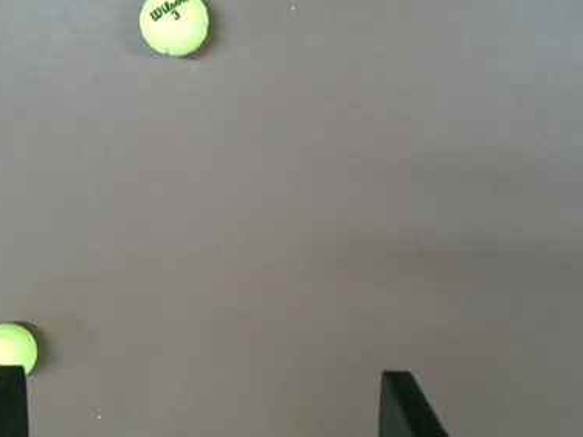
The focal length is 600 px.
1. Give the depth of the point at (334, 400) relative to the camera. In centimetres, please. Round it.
Approx. 73 cm.
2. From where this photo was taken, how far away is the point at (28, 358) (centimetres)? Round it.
Approx. 67 cm.
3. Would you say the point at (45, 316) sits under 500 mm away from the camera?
No.
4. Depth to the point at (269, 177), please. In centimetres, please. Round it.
Approx. 67 cm.
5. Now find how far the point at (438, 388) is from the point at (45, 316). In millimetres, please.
Approx. 470 mm.
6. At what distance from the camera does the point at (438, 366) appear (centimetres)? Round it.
Approx. 73 cm.
